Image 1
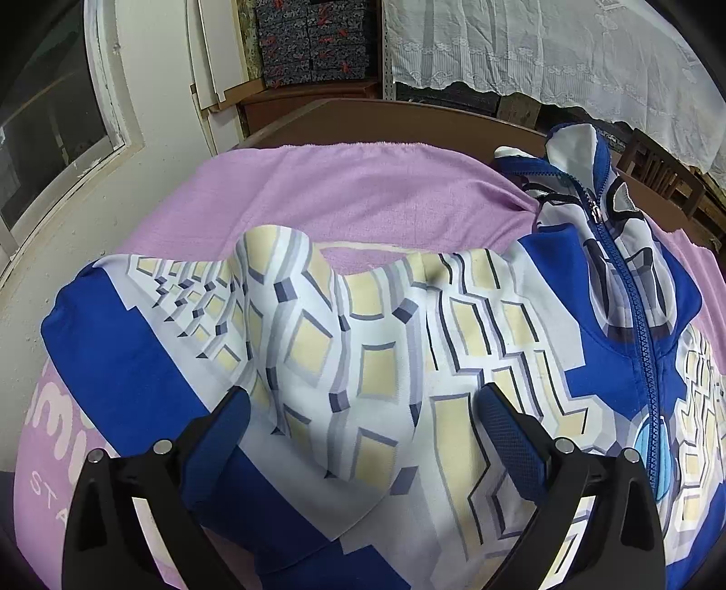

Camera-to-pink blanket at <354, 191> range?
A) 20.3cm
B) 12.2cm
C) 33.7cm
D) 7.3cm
A) 20.3cm
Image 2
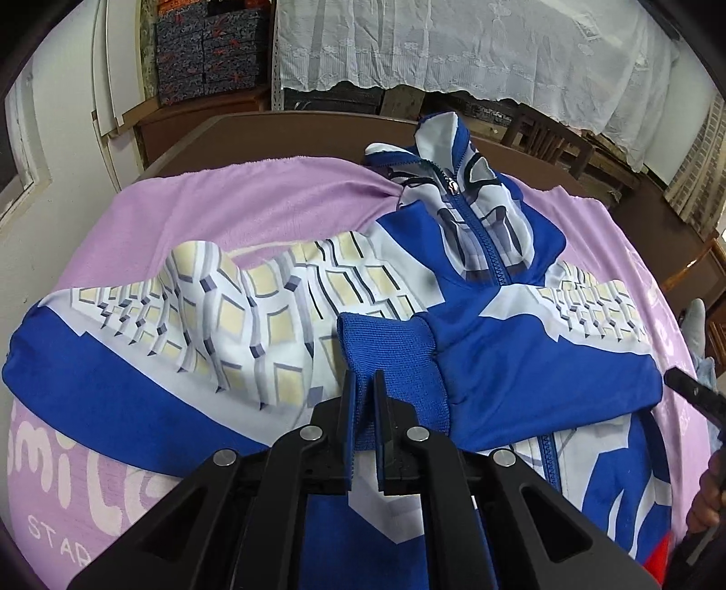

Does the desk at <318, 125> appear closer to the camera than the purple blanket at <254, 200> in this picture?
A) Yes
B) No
B) No
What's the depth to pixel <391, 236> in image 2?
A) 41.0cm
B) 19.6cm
B) 19.6cm
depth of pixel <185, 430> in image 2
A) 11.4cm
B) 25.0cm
A) 11.4cm
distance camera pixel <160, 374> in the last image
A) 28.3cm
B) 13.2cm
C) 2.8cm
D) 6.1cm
B) 13.2cm
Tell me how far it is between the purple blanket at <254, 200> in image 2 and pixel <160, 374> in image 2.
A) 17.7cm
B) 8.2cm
A) 17.7cm
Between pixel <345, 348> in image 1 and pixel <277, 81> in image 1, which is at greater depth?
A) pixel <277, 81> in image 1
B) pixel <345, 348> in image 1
A) pixel <277, 81> in image 1
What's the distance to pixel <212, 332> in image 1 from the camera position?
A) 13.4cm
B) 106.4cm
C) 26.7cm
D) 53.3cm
A) 13.4cm
